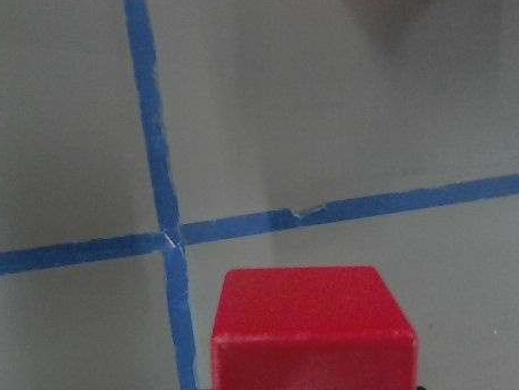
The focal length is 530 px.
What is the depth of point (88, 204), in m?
0.20
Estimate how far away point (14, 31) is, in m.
0.18
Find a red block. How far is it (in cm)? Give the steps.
Pixel: (314, 342)
Edge pixels: (213, 383), (414, 383)
Span in the image = 414 - 213 = 201 px
Actual span ≈ 5.2 cm
Distance from the camera = focal length × actual span / span in the image = 530 × 5.2 / 201 = 13.7 cm
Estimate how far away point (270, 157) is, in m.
0.21
